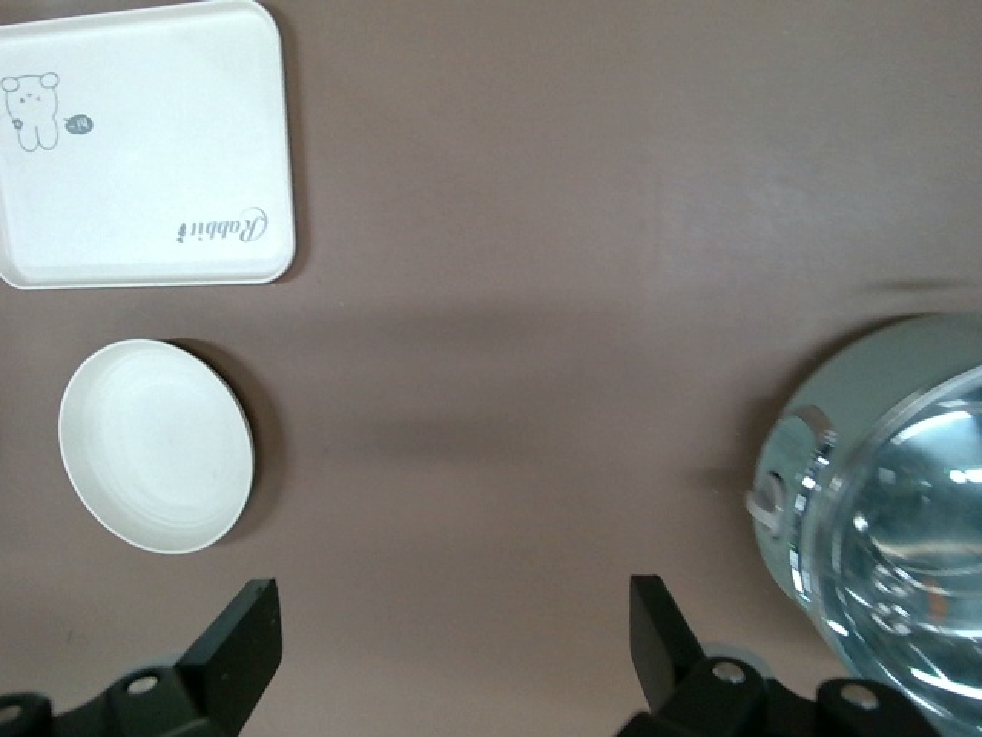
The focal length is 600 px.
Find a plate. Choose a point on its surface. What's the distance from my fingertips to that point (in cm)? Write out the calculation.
Where the fingertips would meet: at (455, 587), depth ≈ 16.4 cm
Plate: at (155, 446), depth ≈ 55.0 cm
Ahead = object depth - fingertip depth = 55.0 - 16.4 = 38.6 cm
Right of the fingertips ≈ -30.5 cm
Down from the fingertips ≈ 1.0 cm
Straight-line distance = √(ahead² + right² + down²) = √(38.6² + (-30.5)² + 1.0²) = 49.2 cm
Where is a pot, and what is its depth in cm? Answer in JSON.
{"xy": [890, 507], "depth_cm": 39.0}
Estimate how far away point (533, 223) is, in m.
0.449
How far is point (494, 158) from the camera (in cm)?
44.7
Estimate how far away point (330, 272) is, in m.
0.488
